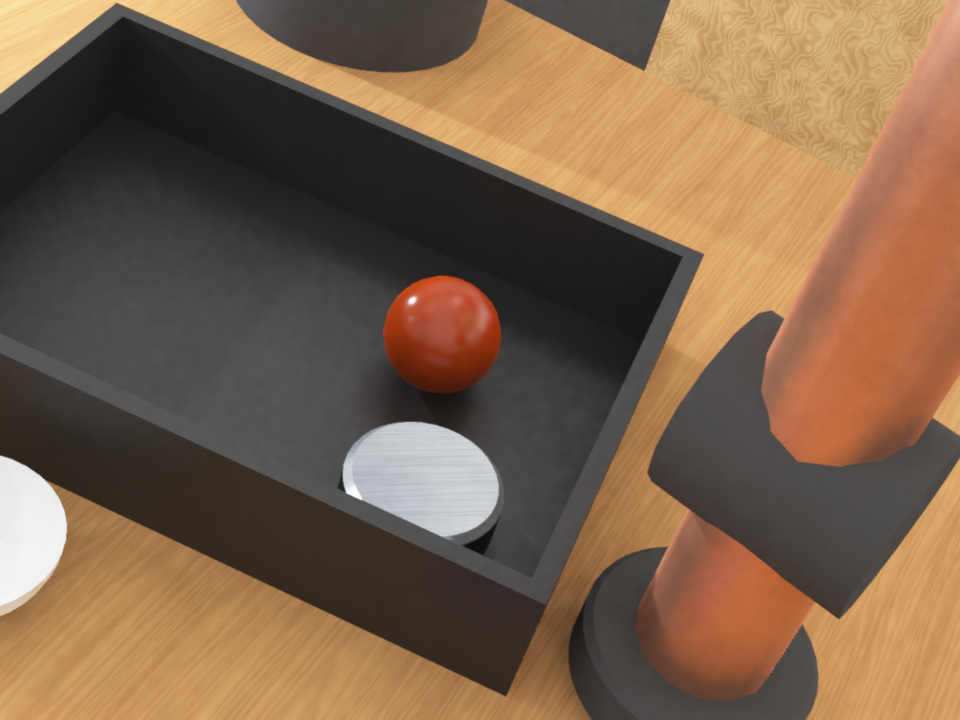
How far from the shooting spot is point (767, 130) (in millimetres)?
1788

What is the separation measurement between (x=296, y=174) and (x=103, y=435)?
0.293m

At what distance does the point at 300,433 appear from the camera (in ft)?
2.720

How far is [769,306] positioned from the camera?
101.4 centimetres

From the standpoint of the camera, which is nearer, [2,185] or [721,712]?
[721,712]

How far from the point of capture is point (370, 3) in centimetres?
106.2

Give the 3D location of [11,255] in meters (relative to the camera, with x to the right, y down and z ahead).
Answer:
(-0.270, -0.060, 0.875)

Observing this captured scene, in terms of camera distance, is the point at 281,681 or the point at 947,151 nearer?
the point at 947,151

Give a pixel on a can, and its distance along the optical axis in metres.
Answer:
(427, 480), 0.779 metres

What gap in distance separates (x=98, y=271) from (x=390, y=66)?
1.035ft

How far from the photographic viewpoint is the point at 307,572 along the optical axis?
0.739m

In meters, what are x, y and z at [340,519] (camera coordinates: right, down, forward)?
(-0.065, 0.074, 0.706)

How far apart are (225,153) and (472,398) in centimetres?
24.6

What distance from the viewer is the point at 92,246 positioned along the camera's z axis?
35.30 inches

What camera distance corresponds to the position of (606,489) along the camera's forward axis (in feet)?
2.813

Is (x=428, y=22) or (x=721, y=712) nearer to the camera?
(x=721, y=712)

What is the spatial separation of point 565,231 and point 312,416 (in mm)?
200

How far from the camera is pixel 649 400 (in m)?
0.919
